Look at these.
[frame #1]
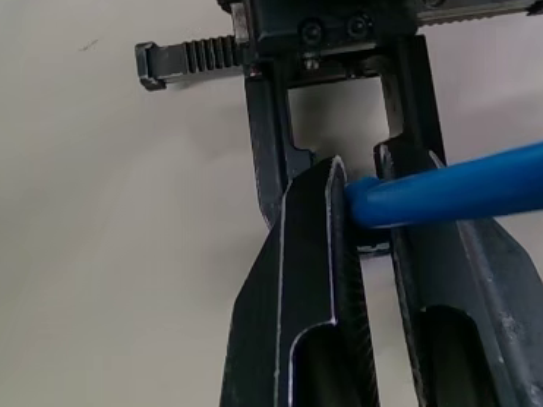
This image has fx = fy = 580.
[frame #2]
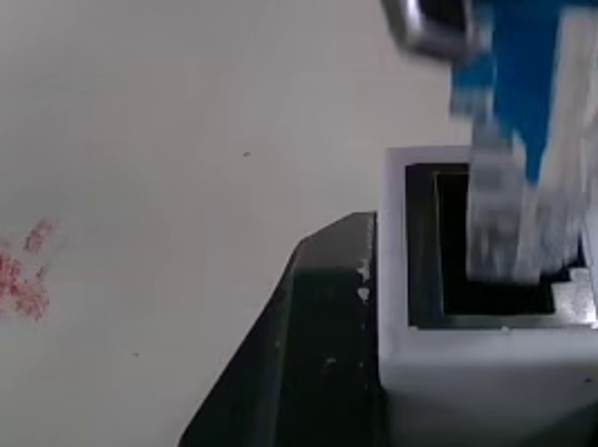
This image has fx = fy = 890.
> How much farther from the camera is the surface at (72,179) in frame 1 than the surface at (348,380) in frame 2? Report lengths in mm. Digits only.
117
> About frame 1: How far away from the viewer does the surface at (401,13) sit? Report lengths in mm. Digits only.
112
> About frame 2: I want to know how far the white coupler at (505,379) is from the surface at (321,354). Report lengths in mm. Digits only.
14
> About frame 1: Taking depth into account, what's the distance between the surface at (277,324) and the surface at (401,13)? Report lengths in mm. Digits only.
73
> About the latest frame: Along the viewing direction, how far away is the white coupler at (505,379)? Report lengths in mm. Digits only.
66
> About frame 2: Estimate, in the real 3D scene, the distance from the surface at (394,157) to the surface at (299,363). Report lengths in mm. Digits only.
23
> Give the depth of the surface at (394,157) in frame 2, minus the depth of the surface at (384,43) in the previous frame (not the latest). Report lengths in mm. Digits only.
-39
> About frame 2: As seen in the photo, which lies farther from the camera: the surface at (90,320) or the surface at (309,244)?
surface at (90,320)
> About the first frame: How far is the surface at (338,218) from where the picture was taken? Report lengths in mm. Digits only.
81
